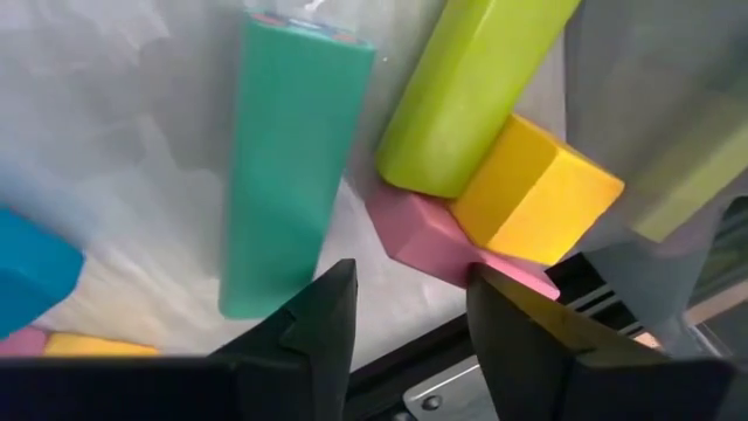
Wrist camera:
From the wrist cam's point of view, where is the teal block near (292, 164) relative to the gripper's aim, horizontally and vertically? To point right at the teal block near (292, 164), I need to shift 2.9cm left and 3.6cm up.
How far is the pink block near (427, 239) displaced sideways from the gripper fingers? Centering the tool tip on the pink block near (427, 239) calls for a sideways translation of 0.3cm right.
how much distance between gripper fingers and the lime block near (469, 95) Straight-line range from the fingertips to the lime block near (469, 95): 5.1cm.
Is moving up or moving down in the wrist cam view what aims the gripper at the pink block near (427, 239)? Per the wrist feed, pointing the jaws at the pink block near (427, 239) needs a move up.
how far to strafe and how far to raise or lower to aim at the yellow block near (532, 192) For a straight-on approach to the yellow block near (532, 192), shift the end effector 2.8cm right and 2.7cm up.
